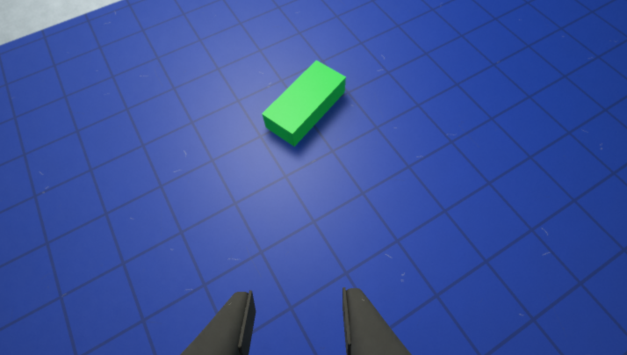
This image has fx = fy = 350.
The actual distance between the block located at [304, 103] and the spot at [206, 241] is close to 16.0 cm.
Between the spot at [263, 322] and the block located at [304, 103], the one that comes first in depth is the spot at [263, 322].
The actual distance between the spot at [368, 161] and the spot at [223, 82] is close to 18.7 cm.
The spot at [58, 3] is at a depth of 174.8 cm.
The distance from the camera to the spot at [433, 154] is 34.4 cm.
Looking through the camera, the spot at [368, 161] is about 34.3 cm away.
